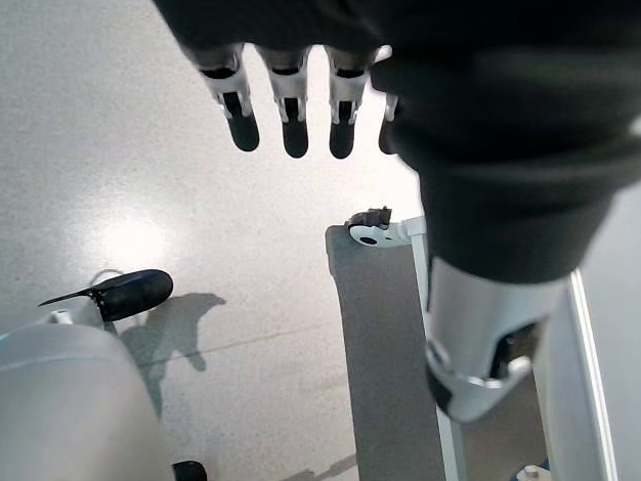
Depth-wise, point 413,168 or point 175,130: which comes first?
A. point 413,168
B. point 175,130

A

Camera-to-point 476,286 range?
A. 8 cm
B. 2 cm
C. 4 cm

A

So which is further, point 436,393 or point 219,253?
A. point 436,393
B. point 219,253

B

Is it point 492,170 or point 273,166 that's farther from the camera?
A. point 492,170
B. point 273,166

B

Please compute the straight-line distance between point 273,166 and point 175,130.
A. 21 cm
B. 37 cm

A

